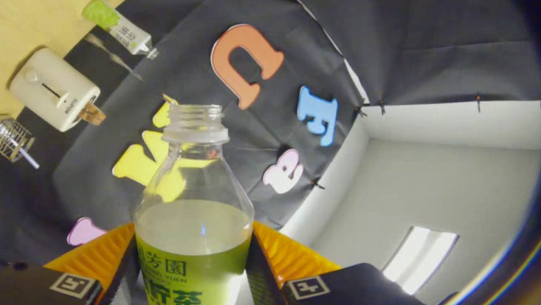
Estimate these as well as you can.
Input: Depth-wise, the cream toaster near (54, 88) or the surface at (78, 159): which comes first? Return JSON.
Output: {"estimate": "cream toaster near (54, 88)"}
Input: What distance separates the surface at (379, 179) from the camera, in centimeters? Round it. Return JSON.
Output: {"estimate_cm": 168}
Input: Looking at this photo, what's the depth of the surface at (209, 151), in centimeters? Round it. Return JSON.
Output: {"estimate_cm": 11}
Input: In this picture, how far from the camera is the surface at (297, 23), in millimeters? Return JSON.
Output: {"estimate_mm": 959}
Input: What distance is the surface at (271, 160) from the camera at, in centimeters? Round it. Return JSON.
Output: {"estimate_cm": 112}
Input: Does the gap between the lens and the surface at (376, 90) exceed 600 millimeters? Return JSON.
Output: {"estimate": true}
